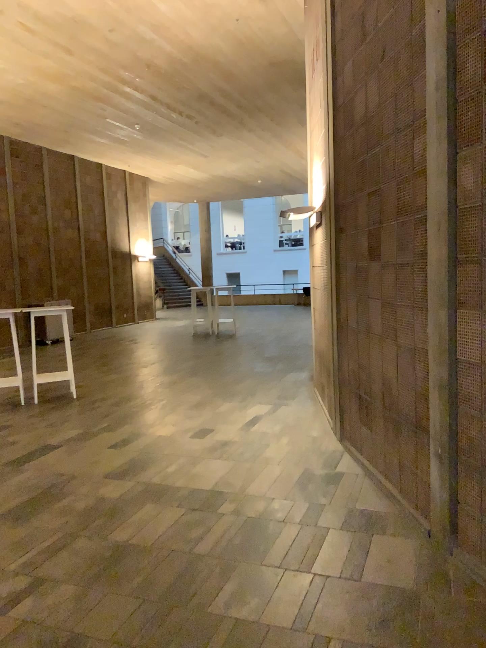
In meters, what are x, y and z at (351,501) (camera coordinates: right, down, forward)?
(0.71, 1.18, 3.57)

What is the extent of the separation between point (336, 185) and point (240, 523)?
275cm

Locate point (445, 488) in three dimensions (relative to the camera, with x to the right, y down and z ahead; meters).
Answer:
(1.07, 0.88, 2.86)

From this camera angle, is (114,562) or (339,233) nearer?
(114,562)

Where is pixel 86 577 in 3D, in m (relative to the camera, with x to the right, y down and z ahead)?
(-0.81, 1.31, 2.78)

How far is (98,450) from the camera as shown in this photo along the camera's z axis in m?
4.71

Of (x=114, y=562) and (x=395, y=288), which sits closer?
(x=114, y=562)

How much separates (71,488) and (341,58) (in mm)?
3846

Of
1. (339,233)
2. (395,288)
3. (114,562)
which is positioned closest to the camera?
(114,562)

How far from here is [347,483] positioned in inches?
152

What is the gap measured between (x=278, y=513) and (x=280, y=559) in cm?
54

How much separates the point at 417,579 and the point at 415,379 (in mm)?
1074

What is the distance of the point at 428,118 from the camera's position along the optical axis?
2758 millimetres

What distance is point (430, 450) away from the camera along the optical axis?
9.63 feet

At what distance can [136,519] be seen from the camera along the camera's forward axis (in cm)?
341

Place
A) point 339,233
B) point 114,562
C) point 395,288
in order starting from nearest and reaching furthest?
1. point 114,562
2. point 395,288
3. point 339,233

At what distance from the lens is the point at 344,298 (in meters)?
4.50

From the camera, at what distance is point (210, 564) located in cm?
287

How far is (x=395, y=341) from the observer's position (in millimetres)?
3436

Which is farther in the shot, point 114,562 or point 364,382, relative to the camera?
point 364,382

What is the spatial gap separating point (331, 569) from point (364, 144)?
108 inches

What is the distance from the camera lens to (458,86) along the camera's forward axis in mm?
2557

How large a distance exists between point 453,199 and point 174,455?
9.84ft
